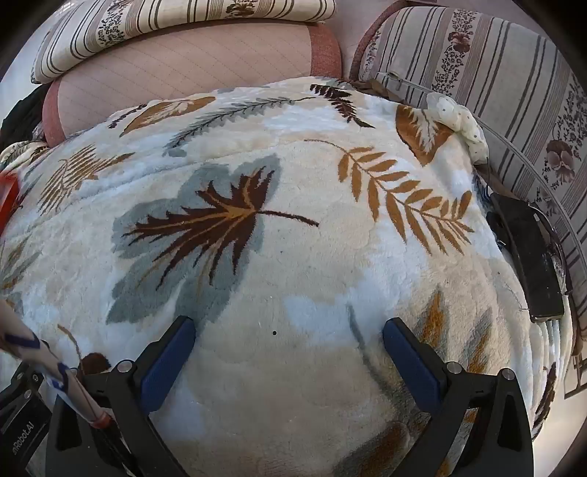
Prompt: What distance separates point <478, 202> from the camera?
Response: ~18.6cm.

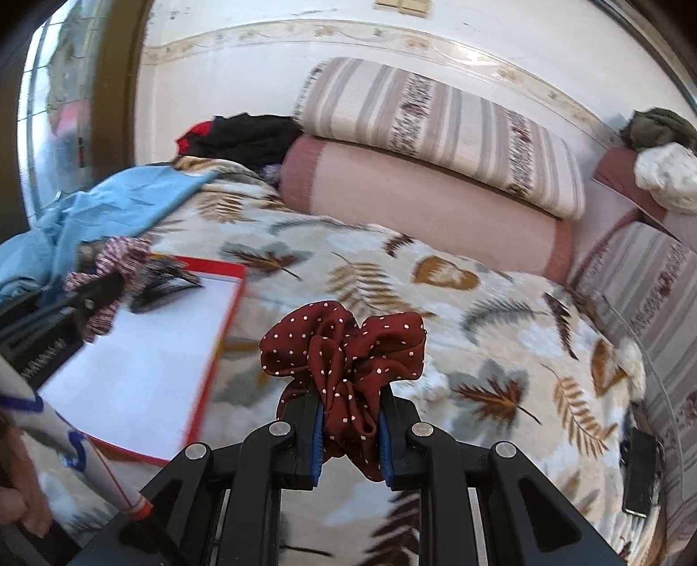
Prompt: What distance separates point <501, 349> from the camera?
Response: ~35.4cm.

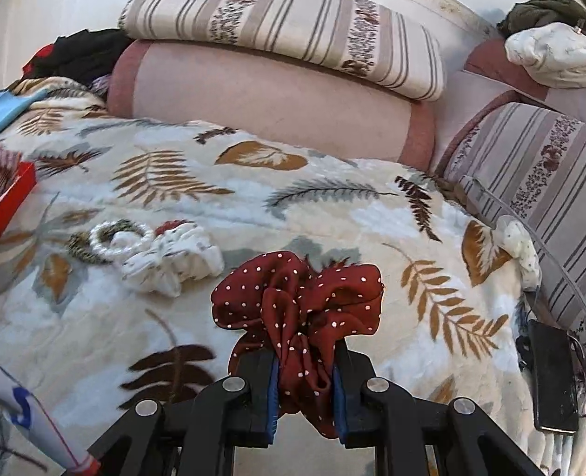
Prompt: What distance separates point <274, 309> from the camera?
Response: ~10.3cm.

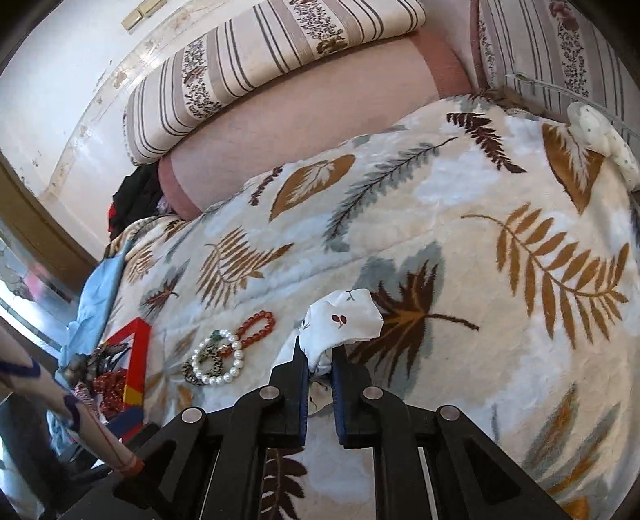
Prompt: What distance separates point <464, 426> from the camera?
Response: ~5.1cm.

